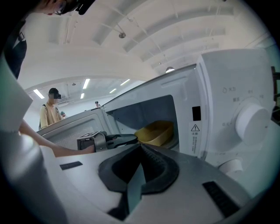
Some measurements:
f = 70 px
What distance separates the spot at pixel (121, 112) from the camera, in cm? Approximately 36.2 cm
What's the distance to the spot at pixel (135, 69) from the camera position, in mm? Approximately 3238 mm
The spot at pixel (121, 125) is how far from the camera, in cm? Approximately 35.9 cm
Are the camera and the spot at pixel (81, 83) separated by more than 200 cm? Yes
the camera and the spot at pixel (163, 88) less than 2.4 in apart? No
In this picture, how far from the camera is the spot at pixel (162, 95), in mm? Approximately 103 mm
